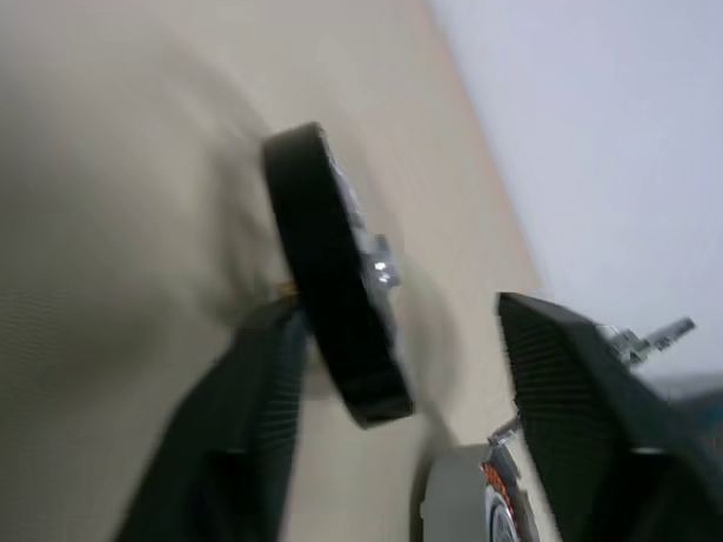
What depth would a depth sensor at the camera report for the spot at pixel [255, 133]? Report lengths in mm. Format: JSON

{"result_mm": 159}

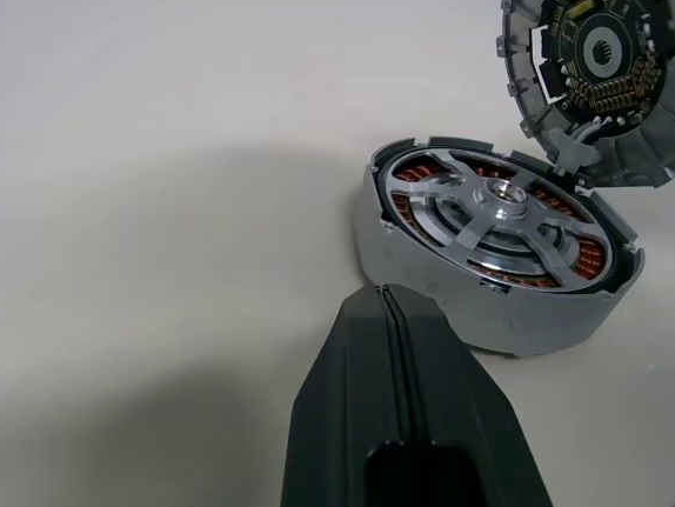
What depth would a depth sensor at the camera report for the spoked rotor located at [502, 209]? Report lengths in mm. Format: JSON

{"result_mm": 152}

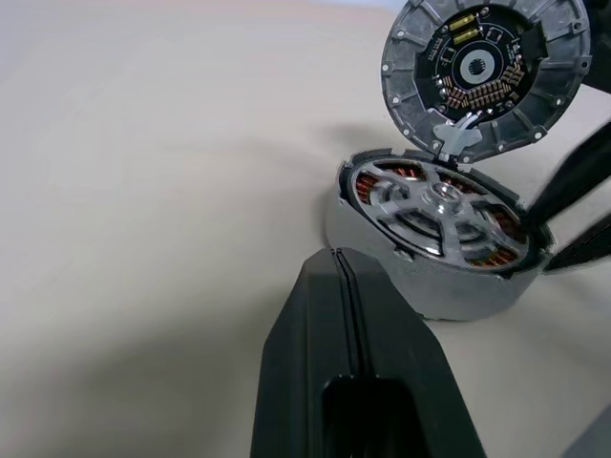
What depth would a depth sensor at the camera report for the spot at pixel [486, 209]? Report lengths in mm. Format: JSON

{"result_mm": 167}

